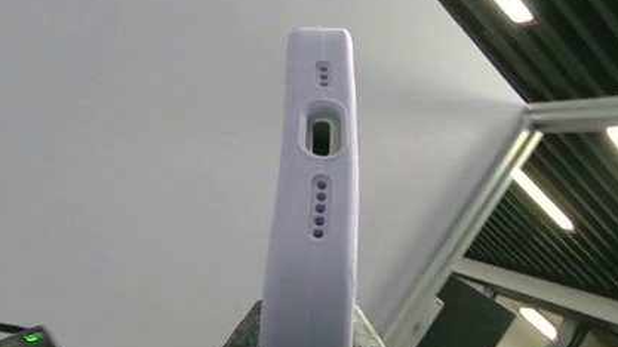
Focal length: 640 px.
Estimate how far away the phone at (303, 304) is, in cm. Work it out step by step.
Actual span ≈ 1.3 cm
Endpoints: (263, 302), (353, 307)
Apparent span = √((353 - 263)² + (307 - 302)²) = 90 px
Distance = focal length · actual span / apparent span = 640 · 1.3 / 90 = 9.2 cm
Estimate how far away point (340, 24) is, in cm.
78.6
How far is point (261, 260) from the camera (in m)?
0.80
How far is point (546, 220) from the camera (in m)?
4.36
